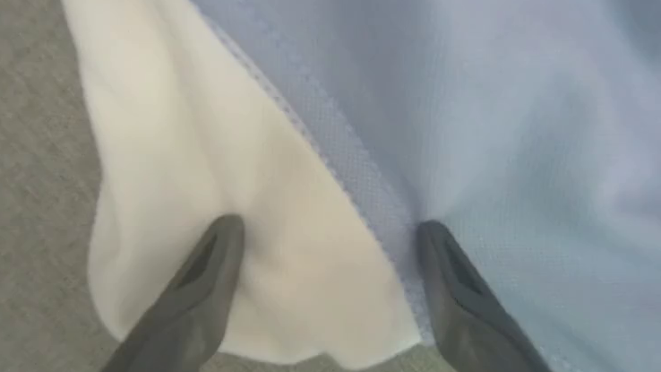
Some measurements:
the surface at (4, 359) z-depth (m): 0.086
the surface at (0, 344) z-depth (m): 0.086
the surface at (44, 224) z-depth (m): 0.085
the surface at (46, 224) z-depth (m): 0.085
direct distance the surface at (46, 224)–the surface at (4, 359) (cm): 3.0
